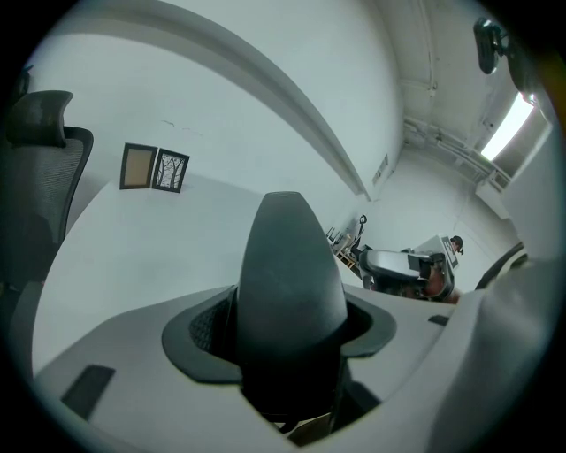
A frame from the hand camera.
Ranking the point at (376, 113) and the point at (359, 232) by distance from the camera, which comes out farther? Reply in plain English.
The point at (359, 232) is the farther one.
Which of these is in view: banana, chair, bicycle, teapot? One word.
Chair
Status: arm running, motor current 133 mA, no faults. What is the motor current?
The motor current is 133 mA.
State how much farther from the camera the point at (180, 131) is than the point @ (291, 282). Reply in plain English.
About 39.0 centimetres.
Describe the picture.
A fisheye view shows a dark gripper in front of a white surface with two small dark-framed pictures, a black mesh chair at the left, and a white room with a bright ceiling light and cluttered equipment at the right.
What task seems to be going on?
No clear task is visible; the gripper is just held over a mostly bare white surface.
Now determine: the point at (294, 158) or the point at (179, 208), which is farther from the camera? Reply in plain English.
The point at (294, 158).
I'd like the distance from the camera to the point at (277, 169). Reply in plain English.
I'd estimate 95.2 centimetres.
